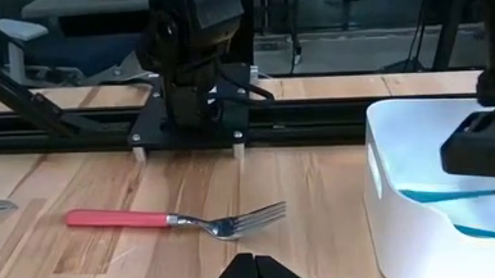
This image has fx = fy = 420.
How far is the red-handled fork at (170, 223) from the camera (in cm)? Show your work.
Physical size ≈ 15.5 cm
Opposite edges: (100, 226), (278, 220)
Apparent size = √((278 − 100)² + (226 − 220)²) = 178 px
Depth = focal length × physical size / apparent size = 420 × 15.5 / 178 = 36.6 cm
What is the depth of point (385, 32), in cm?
330.5
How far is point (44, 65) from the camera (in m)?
1.649
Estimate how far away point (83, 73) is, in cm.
165.4
